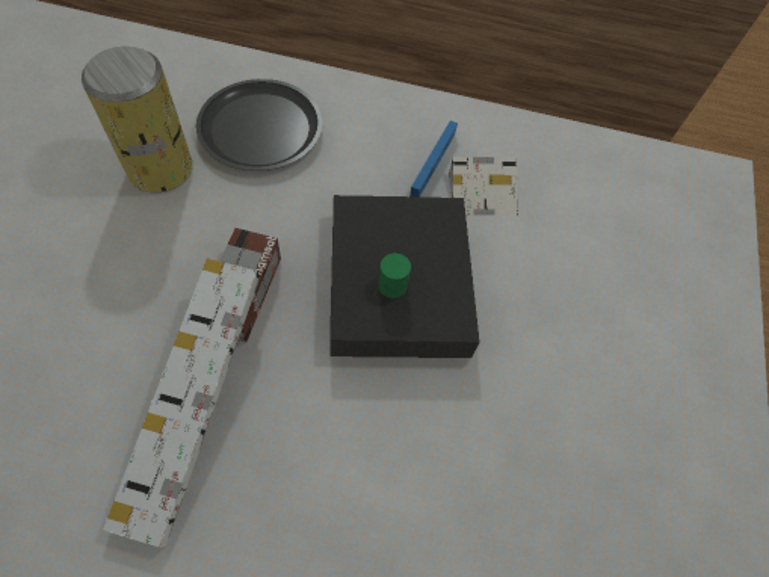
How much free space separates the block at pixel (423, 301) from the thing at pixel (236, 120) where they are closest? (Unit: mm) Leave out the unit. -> 73
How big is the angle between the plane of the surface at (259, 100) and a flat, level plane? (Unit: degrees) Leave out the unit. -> 2
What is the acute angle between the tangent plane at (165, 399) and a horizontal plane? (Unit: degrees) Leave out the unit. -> 11
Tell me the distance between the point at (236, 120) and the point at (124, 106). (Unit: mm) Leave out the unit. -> 163
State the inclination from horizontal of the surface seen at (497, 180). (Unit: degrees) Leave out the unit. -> 26
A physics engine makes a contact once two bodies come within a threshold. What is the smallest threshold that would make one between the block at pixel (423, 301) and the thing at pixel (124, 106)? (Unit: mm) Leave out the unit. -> 153
